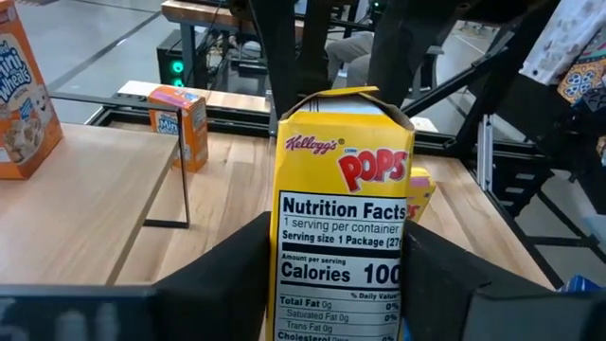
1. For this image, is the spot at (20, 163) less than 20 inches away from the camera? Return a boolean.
true
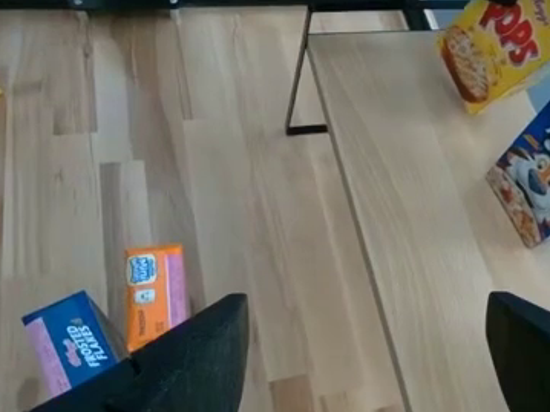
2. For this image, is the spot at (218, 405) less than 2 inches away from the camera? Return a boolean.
false
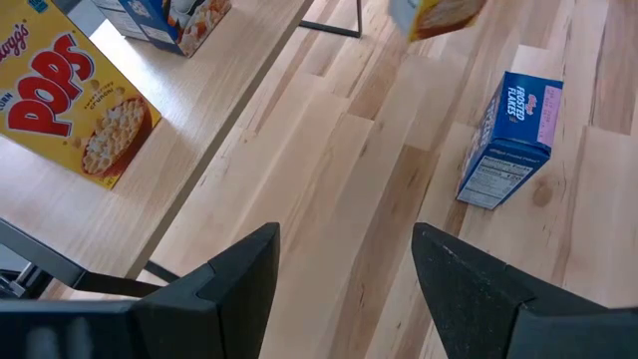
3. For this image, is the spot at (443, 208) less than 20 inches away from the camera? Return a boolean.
true
